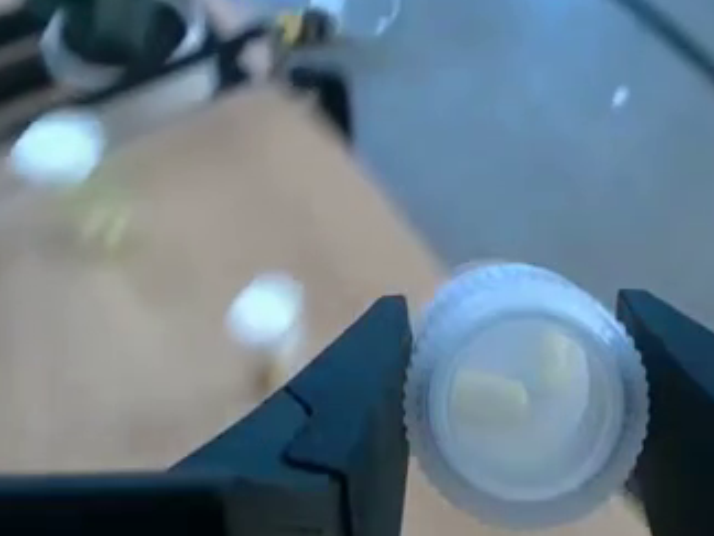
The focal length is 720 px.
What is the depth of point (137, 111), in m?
0.332
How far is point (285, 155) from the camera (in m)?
0.329
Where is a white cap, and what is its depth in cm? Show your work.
Pixel: (525, 384)
Edges: (526, 265), (526, 526)
Size in the image = 526 - 265 = 261 px
Actual size ≈ 3.2 cm
Distance from the camera = focal length * actual size / size in the image = 720 * 3.2 / 261 = 8.8 cm
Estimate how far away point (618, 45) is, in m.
1.848
